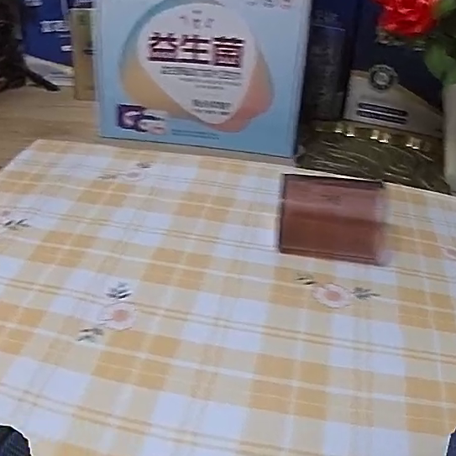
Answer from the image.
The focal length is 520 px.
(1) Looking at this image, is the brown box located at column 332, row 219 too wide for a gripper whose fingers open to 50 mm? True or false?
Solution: true
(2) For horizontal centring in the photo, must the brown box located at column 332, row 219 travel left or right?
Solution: left
